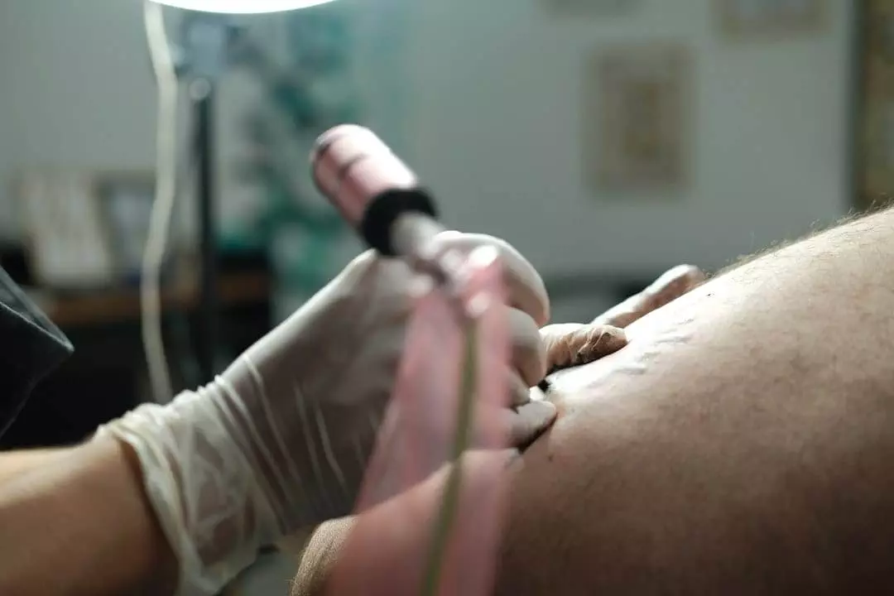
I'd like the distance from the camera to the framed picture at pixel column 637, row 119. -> 3.36 m.
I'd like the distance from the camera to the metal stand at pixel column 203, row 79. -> 2.09 m.
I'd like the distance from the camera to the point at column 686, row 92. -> 3.35 m.
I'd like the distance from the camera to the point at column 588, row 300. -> 3.36 m.
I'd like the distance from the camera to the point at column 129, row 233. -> 2.98 m.
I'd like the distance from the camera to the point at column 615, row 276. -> 3.34 m.
